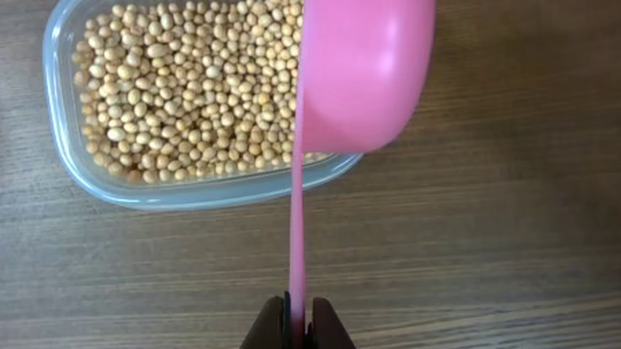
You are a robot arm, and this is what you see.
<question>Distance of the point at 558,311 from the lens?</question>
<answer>0.291 meters</answer>
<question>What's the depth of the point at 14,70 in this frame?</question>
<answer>0.279 meters</answer>
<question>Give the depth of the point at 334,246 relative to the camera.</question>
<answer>0.287 meters</answer>
